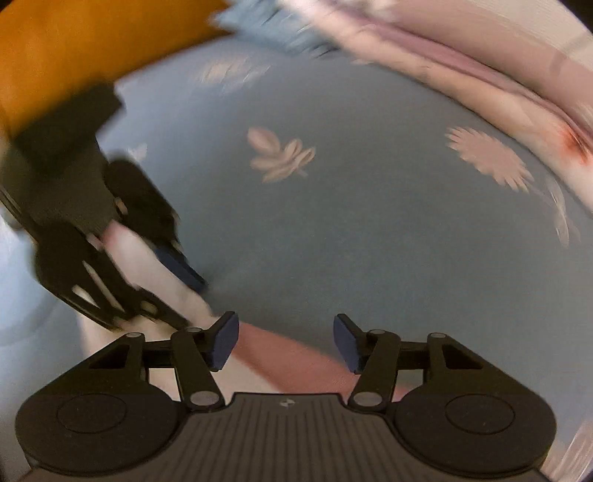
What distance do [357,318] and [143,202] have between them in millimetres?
201

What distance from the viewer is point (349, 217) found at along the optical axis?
276mm

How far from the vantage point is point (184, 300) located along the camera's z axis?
24.1 cm

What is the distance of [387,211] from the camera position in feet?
0.90

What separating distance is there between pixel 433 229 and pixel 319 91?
13.09 inches

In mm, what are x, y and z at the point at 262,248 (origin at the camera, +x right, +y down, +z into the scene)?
(-24, -6, 268)

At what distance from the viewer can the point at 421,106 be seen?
38.4cm

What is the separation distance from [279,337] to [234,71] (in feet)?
1.95

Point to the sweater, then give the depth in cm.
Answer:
(297, 363), 19.7 cm

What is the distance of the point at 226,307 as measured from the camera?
0.24 m

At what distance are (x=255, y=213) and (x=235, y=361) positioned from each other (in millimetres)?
157

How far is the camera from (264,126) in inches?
15.03

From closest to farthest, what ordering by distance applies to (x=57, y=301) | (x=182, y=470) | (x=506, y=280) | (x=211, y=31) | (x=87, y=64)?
(x=182, y=470), (x=506, y=280), (x=57, y=301), (x=87, y=64), (x=211, y=31)

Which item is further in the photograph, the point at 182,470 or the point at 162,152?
the point at 162,152

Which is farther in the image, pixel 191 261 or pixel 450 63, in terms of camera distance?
pixel 450 63

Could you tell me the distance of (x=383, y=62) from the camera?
0.47 m

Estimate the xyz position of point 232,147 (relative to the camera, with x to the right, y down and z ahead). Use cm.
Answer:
(-7.6, -15.2, 36.2)

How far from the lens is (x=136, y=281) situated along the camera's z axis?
0.26 metres
